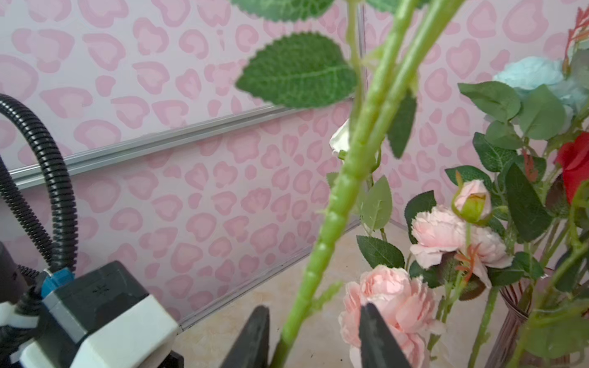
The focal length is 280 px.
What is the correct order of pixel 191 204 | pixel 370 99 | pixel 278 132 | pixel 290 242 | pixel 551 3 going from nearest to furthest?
pixel 370 99
pixel 551 3
pixel 191 204
pixel 278 132
pixel 290 242

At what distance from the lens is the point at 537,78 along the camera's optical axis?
19.8 centimetres

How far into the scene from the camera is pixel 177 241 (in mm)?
701

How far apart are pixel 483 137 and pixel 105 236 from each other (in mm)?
700

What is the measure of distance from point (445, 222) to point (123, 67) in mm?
607

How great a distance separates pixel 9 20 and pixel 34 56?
0.175ft

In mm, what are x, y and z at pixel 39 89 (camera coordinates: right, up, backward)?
(-440, 156, -500)

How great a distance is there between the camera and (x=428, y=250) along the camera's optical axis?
0.747 feet

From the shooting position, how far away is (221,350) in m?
0.61

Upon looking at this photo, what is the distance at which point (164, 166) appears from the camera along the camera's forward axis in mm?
637

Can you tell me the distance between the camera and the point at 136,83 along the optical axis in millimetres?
564

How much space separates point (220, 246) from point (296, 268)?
0.21 metres

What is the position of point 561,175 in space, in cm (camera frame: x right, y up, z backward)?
(20.1, 0.6, -19.5)

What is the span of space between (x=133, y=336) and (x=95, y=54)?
572mm

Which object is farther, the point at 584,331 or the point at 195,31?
the point at 195,31

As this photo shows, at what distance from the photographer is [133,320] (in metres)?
0.13

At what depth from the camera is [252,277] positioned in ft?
2.76

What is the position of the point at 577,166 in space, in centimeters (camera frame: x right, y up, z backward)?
(19.2, 1.1, -17.5)

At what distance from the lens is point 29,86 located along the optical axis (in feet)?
1.62

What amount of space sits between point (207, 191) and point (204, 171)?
0.158ft

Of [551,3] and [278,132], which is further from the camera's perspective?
[278,132]

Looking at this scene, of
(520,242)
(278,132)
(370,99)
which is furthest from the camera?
(278,132)

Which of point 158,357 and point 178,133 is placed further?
point 178,133
